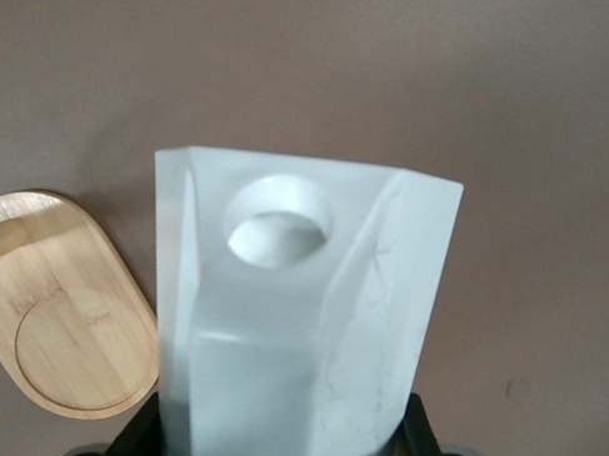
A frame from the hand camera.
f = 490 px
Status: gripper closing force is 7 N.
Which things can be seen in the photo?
A wooden tray, a white piece with a round hollow, black gripper parts and a brown surface
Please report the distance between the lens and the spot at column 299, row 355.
about 9.3 centimetres
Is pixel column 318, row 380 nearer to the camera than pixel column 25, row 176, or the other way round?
pixel column 318, row 380
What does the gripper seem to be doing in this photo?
Working above a tabletop
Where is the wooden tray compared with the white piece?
The wooden tray is to the left of the white piece.
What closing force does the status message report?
The reported closing force is 7 N.
